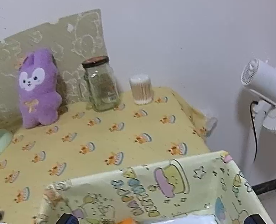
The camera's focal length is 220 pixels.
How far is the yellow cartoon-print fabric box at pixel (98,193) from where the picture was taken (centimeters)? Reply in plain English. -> The distance between the lens and the yellow cartoon-print fabric box at pixel (98,193) is 21.2 cm.
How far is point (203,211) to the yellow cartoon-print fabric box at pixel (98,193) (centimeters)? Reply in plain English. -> Measured point to point, point (203,211) and the yellow cartoon-print fabric box at pixel (98,193) are 12.7 cm apart.
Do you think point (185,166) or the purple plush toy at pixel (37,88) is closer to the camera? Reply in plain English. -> Out of point (185,166) and the purple plush toy at pixel (37,88), closest to the camera is point (185,166).
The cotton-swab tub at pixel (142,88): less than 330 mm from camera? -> No.
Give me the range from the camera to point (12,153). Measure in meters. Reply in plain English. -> In this image, the depth of point (12,153) is roughly 0.494 m.
